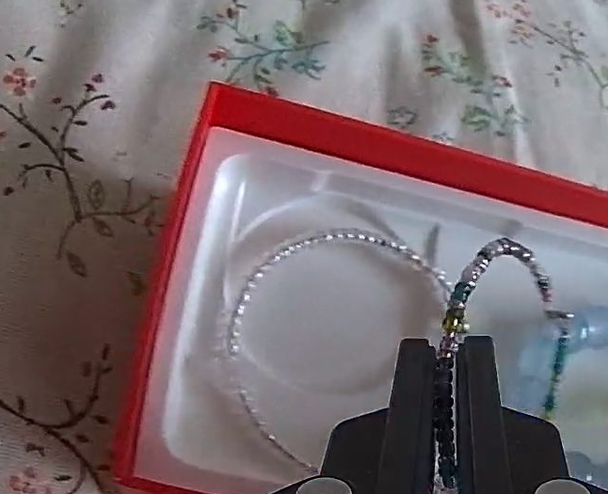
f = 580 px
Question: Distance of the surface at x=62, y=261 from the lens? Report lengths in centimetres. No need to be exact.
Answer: Its depth is about 18 cm.

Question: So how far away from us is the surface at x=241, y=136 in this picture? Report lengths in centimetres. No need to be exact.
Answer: 17 cm.

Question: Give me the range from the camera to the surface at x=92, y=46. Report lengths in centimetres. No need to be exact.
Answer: 21 cm from the camera.

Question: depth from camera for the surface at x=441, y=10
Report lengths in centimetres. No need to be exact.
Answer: I'd estimate 27 cm.

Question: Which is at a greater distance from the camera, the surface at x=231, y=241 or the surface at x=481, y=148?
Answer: The farther one is the surface at x=481, y=148.

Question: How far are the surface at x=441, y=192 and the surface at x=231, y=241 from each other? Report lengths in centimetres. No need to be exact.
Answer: Around 6 cm.

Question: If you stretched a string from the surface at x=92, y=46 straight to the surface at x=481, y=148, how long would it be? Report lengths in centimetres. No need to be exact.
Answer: My estimate is 14 cm.

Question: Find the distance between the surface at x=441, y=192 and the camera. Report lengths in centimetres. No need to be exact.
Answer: Roughly 18 cm.

